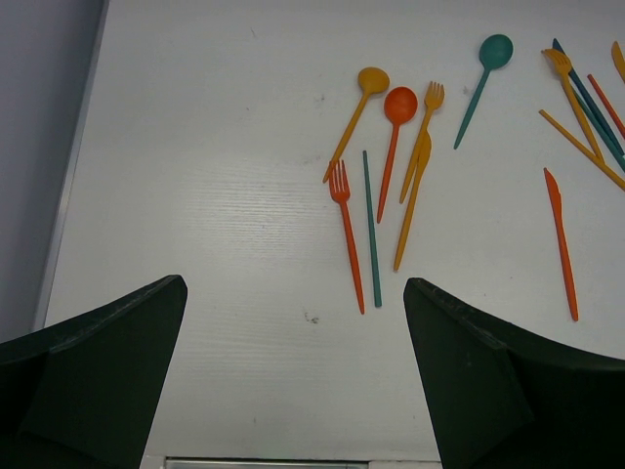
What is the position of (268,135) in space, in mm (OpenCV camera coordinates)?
(-49, -128, 462)

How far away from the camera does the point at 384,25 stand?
0.509 metres

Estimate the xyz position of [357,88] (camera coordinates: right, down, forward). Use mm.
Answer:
(63, -194, 484)

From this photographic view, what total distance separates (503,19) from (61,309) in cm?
66.7

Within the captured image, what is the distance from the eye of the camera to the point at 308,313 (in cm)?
41.4

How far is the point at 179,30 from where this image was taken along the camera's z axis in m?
0.491

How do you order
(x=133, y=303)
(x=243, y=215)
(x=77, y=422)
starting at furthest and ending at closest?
(x=243, y=215) > (x=133, y=303) > (x=77, y=422)

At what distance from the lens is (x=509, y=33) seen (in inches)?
20.38

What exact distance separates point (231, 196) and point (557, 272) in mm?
388

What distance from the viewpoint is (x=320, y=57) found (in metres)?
0.492

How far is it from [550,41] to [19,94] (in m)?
0.659

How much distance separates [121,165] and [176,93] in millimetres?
113

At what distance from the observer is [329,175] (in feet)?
1.483

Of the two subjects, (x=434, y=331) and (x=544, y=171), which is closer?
(x=434, y=331)

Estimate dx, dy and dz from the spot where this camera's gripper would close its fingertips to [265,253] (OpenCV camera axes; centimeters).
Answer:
(-4.3, -0.3, 27.8)

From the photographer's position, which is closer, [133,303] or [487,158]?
[133,303]

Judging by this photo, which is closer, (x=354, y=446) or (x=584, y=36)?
(x=354, y=446)

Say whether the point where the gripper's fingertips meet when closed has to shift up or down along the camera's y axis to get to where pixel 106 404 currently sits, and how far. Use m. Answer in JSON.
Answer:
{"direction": "down", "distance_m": 0.023}

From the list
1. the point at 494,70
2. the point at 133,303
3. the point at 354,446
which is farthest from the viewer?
the point at 494,70

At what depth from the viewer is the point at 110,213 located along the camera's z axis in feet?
1.409

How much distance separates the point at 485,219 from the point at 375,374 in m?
0.223

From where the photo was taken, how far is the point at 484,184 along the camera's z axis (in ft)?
1.517

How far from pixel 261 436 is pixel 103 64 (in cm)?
47.6

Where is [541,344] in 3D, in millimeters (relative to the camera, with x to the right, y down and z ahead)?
(50, 22, 81)

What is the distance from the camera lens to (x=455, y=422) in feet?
0.325

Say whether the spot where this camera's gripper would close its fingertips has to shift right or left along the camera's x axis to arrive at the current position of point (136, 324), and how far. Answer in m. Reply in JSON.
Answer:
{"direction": "left", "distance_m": 0.044}

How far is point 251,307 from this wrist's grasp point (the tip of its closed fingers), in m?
0.274
